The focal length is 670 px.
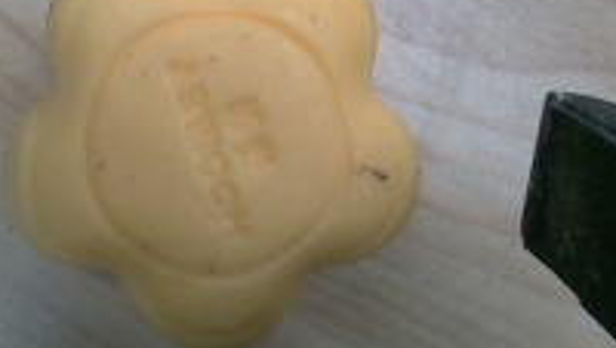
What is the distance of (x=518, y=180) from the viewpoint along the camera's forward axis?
0.142 meters

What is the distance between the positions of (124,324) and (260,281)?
0.137ft

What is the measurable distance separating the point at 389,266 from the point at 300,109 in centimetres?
5.3

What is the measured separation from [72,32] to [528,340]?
0.108m

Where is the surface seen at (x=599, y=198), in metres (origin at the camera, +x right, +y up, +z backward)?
(0.034, -0.003, -0.086)

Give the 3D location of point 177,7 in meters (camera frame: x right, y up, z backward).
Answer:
(-0.019, 0.024, -0.092)

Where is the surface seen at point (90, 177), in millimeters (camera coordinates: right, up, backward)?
(-31, -1, -93)

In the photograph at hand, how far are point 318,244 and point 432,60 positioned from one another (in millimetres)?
52

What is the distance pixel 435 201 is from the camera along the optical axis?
0.456 ft

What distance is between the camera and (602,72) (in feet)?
0.470

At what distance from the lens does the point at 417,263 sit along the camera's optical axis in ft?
0.459

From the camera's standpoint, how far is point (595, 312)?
3.56 inches

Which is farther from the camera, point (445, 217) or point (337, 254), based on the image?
point (445, 217)

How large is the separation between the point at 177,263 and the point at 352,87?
0.120 feet

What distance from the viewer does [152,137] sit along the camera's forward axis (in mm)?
93

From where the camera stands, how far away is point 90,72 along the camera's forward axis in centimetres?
9.2

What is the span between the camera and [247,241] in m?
0.098

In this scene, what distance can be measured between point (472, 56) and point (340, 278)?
0.167ft

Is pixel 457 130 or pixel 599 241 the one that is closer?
pixel 599 241

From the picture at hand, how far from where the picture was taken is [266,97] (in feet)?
0.312

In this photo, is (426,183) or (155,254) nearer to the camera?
(155,254)
